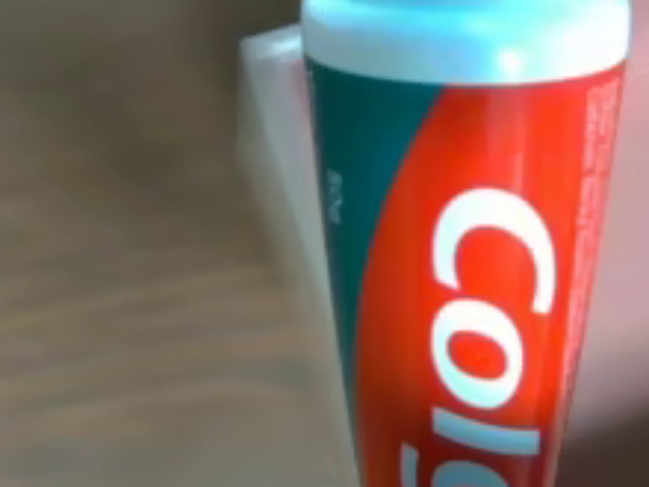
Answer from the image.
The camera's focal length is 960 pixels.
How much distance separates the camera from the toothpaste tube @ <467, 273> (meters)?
0.060

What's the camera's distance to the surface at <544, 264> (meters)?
0.059

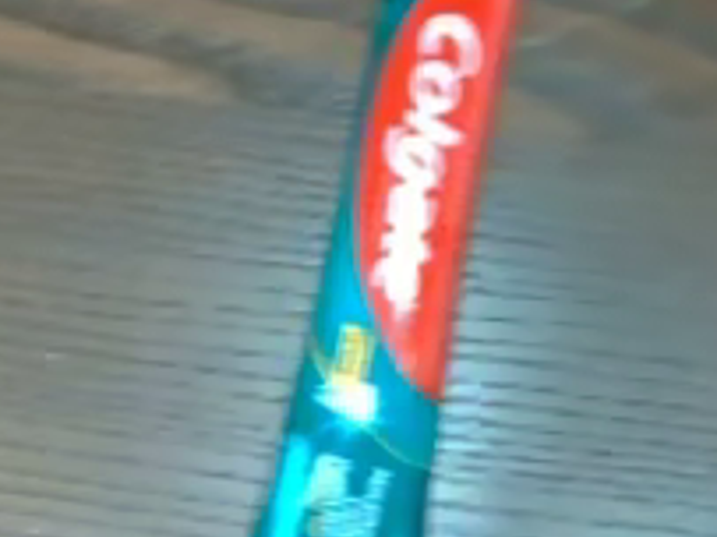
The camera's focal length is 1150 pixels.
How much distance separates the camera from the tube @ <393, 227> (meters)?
0.182

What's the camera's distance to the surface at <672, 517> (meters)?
0.213

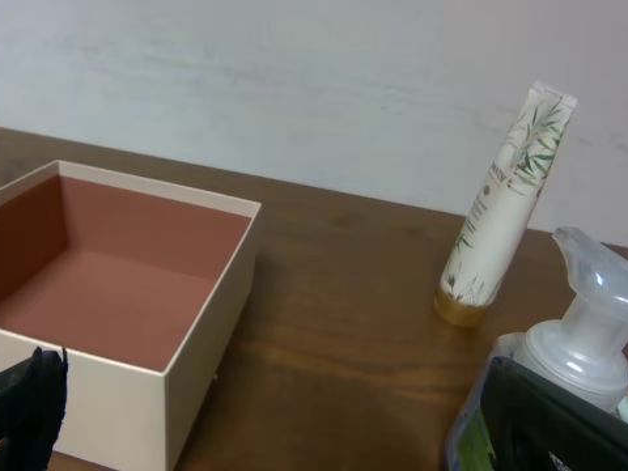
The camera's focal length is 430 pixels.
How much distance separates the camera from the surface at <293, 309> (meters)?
0.379

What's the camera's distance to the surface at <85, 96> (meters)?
0.580

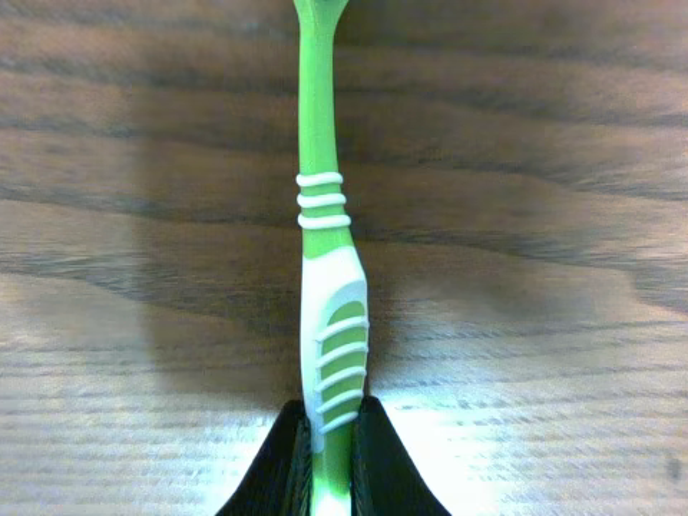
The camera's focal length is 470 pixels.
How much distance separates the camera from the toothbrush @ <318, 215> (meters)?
0.081

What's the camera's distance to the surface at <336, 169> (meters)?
0.084

